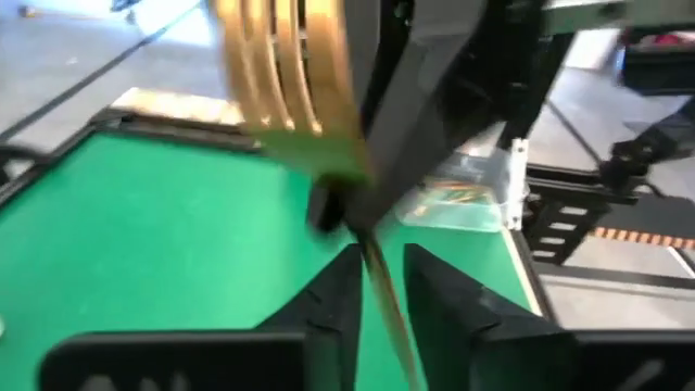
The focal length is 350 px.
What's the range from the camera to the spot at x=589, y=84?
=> about 3705 mm
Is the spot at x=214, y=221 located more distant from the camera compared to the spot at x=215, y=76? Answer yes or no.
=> no
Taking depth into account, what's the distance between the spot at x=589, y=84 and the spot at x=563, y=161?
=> about 1921 mm
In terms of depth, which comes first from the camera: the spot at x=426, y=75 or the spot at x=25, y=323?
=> the spot at x=426, y=75
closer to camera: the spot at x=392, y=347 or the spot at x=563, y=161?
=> the spot at x=392, y=347
